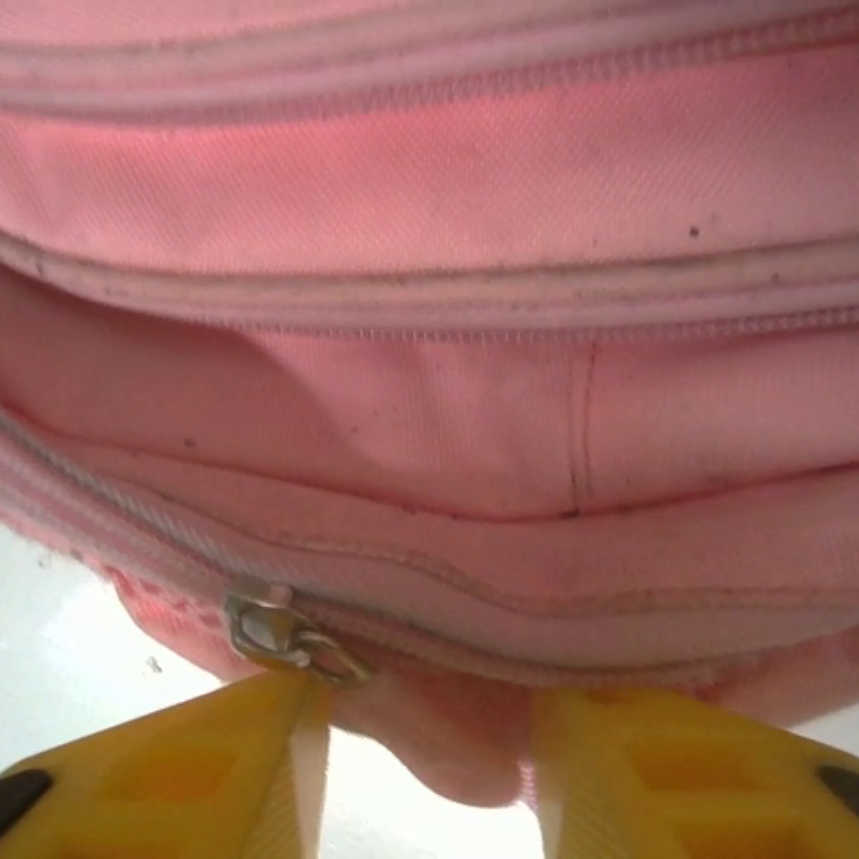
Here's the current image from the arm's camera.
The gripper's vertical error to the large soft pink fabric backpack at (527, 344), expressed in its own frame, is 0.044 meters up.
The horizontal offset in the image from the tool tip to the large soft pink fabric backpack at (527, 344) is 0.012 meters to the right.
Along the camera's viewing axis, the large soft pink fabric backpack at (527, 344) is 0.085 meters out.
